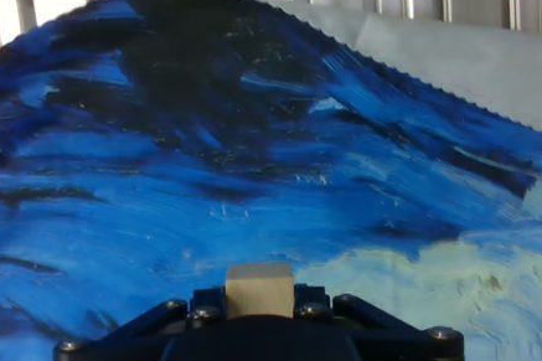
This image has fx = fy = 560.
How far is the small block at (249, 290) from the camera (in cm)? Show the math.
True size ≈ 1.7 cm
Endpoints: (225, 290), (293, 290)
Size in pixels = 293 - 225 = 68 px
Depth = focal length * true size / size in pixels = 560 * 1.7 / 68 = 14.0 cm
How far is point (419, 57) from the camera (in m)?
0.313
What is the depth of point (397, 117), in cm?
33.6
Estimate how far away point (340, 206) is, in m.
0.344
